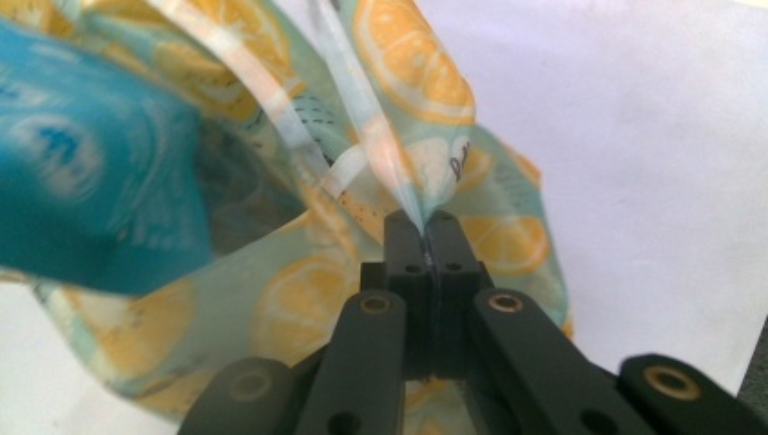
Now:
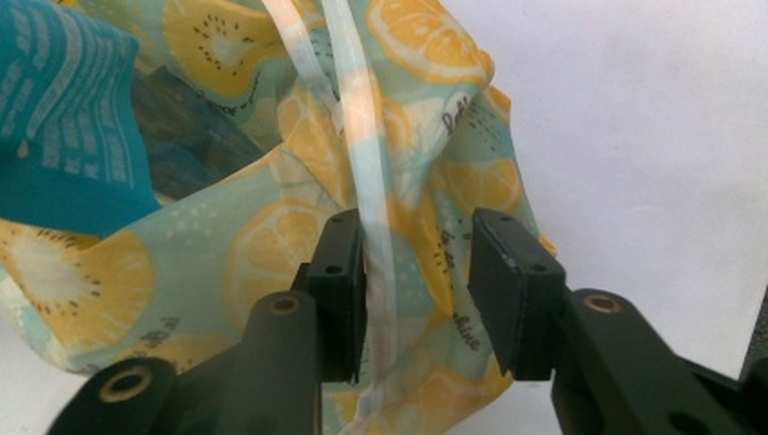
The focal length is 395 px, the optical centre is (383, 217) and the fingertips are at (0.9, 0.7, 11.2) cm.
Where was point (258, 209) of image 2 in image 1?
[291, 261]
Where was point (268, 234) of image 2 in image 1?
[302, 284]
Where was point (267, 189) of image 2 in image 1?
[300, 246]
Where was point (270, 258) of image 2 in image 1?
[298, 303]
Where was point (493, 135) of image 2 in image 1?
[518, 193]
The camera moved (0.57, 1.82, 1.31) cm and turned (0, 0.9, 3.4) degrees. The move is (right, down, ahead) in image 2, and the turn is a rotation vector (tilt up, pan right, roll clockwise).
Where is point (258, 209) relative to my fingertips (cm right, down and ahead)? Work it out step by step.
Same point in image 1: (291, 261)
Lens distortion: small
Without the rotation = (291, 261) rotated by (0, -0.9, -3.4) degrees = (287, 267)
Disparity in y = 267 - 209 = 58 px
Pixels from centre = 267 - 217 = 50 px
Depth = (focal length × move down - pixels from centre × move ahead) / disparity = (395 × 1.82 - 50 × 1.31) / 58 = (718.9 - 65.5) / 58 = 653.4 / 58 = 11.3 cm
Right of the camera = (x - centre x) × depth / focal length = (258 - 383) × 11.3 / 395 = -3.6 cm
Down from the camera = (y - centre y) × depth / focal length = (209 - 217) × 11.3 / 395 = -0.2 cm
Offset = (right, down, depth) - fingertips = (-3.6, -0.2, 11.3) - (0.9, 0.7, 11.2) = (-4.5, -0.9, 0.1) cm
Would the fingertips close on that exact spot? maybe
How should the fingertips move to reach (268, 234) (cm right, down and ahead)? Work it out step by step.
Same point in image 1: (302, 284)
Lens distortion: small
Without the rotation = (302, 284) rotated by (0, -0.9, -3.4) degrees = (300, 289)
Disparity in y = 289 - 234 = 55 px
Pixels from centre = 289 - 217 = 72 px
Depth = (focal length × move down - pixels from centre × move ahead) / disparity = (395 × 1.82 - 72 × 1.31) / 55 = (718.9 - 94.32) / 55 = 624.58 / 55 = 11.4 cm
Right of the camera = (x - centre x) × depth / focal length = (268 - 383) × 11.4 / 395 = -3.3 cm
Down from the camera = (y - centre y) × depth / focal length = (234 - 217) × 11.4 / 395 = 0.5 cm
Offset = (right, down, depth) - fingertips = (-3.3, 0.5, 11.4) - (0.9, 0.7, 11.2) = (-4.2, -0.2, 0.2) cm
Would the fingertips close on that exact spot? maybe
